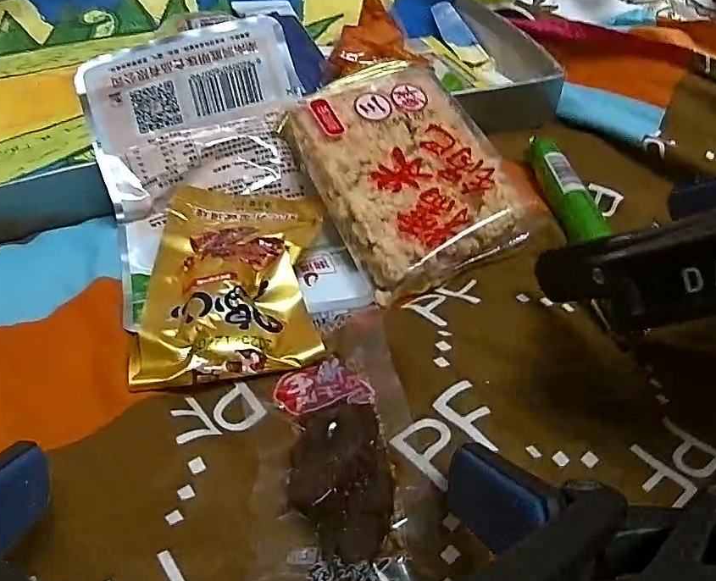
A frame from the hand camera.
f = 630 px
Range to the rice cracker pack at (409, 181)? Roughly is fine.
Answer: Approx. 10 in
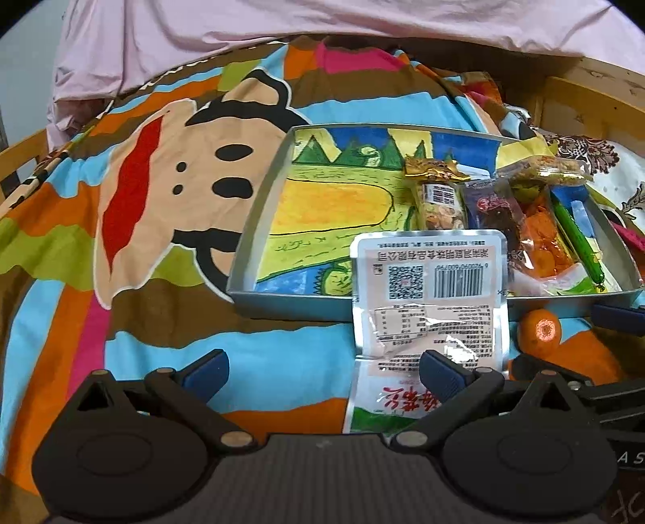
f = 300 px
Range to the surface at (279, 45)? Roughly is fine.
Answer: Approx. 15 in
